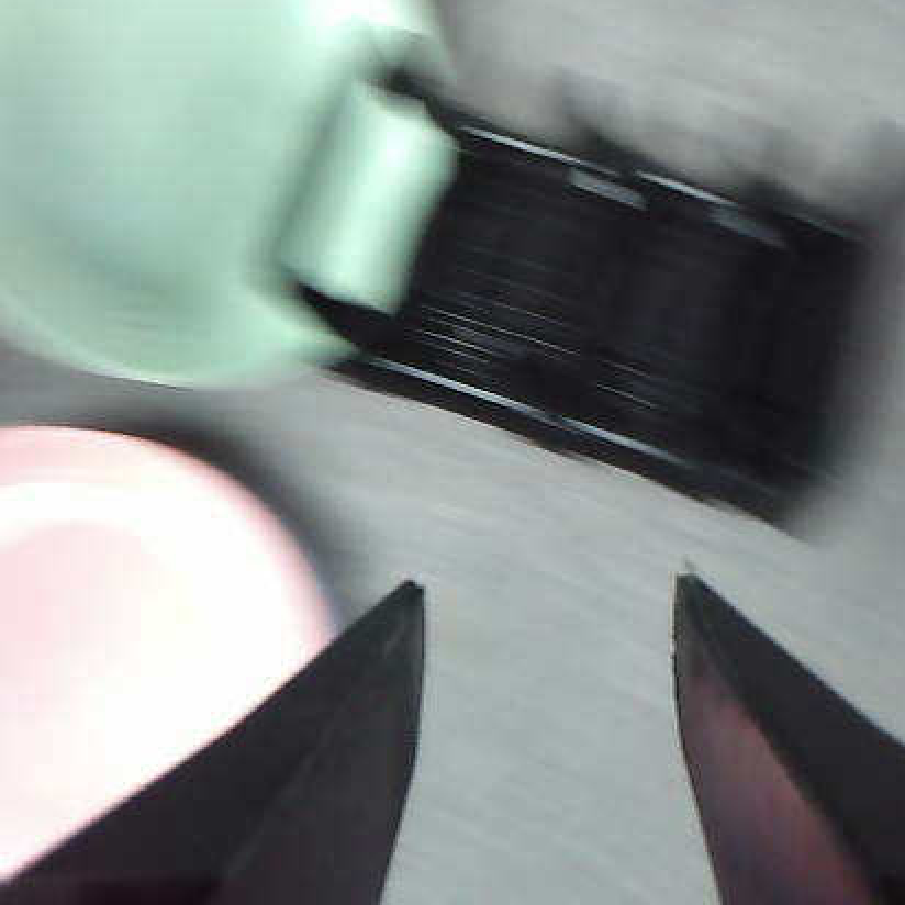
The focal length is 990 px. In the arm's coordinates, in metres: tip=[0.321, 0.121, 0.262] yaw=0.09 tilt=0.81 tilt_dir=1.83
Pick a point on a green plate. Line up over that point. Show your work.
Green plate: pixel (91, 115)
Spot straight below the gripper: (661, 743)
Gap right in the picture ≈ -0.175 m
Gap up in the picture ≈ 0.188 m
Picture right, in the arm's axes = (cos(yaw), sin(yaw)) = (cos(0.09), sin(0.09)) = (0.996, 0.090)
Picture up, in the arm's axes = (-sin(yaw), cos(yaw)) = (-0.090, 0.996)
Move = gap right * picture right + gap up * picture up = -0.175 * (0.996, 0.090) + 0.188 * (-0.090, 0.996) = (-0.191, 0.171) m
Goal = tip + move = (0.321, 0.121) + (-0.191, 0.171) = (0.130, 0.292) m
Length of the move = sqrt((-0.191)^2 + 0.171^2) = 0.256 m
Already lined up (within 0.02 m)? 0.256 >= 0.02, so no
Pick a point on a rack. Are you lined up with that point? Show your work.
Rack: pixel (638, 321)
Spot straight below the gripper: (661, 743)
Gap right in the picture ≈ -0.001 m
Gap up in the picture ≈ 0.145 m
Picture right, in the arm's axes = (cos(yaw), sin(yaw)) = (cos(0.09), sin(0.09)) = (0.996, 0.090)
Picture up, in the arm's axes = (-sin(yaw), cos(yaw)) = (-0.090, 0.996)
Move = gap right * picture right + gap up * picture up = -0.001 * (0.996, 0.090) + 0.145 * (-0.090, 0.996) = (-0.014, 0.144) m
Goal = tip + move = (0.321, 0.121) + (-0.014, 0.144) = (0.307, 0.265) m
Length of the move = sqrt((-0.014)^2 + 0.144^2) = 0.145 m
Lined up (within 0.02 m)? 0.145 >= 0.02, so no
